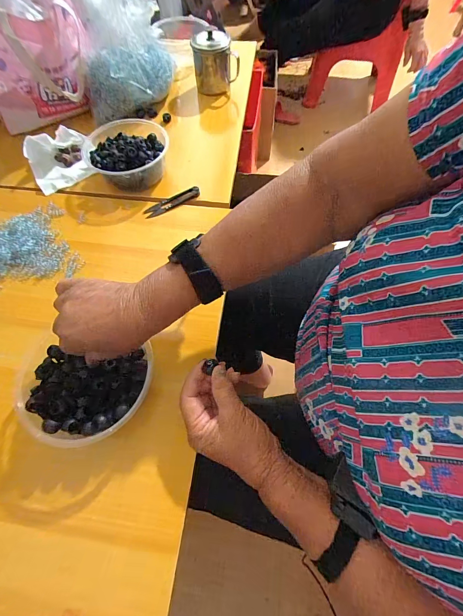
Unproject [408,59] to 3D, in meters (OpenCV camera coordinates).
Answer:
(0.730, -1.026, 1.194)

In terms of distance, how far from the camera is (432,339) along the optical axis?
18.8cm

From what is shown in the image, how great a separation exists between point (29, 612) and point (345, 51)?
1.941 meters

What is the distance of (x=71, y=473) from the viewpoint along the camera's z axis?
1.043 ft

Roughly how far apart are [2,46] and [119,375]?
1.882 feet

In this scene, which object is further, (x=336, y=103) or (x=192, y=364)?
(x=336, y=103)

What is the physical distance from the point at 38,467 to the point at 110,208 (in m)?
0.392

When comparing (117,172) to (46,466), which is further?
(117,172)

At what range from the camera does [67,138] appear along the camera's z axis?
527mm

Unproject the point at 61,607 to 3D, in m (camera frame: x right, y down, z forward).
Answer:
(-0.156, 0.276, 0.266)

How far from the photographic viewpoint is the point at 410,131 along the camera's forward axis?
184 millimetres

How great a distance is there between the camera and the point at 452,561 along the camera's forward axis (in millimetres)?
160

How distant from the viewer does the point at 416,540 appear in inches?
6.88

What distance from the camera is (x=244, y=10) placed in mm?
1959

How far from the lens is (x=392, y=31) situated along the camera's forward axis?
3.959 feet

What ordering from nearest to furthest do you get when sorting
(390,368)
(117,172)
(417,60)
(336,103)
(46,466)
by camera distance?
(390,368) < (46,466) < (117,172) < (417,60) < (336,103)

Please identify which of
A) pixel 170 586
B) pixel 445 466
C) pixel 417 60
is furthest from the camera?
pixel 417 60

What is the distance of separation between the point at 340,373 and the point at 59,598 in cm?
33.5

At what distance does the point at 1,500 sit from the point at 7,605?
0.291 ft

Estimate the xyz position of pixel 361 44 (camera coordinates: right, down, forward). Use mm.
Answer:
(568, -1154, 1265)

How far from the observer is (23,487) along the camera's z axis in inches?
12.29

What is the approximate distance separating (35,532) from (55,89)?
2.236ft

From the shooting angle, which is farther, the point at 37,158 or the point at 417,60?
the point at 417,60
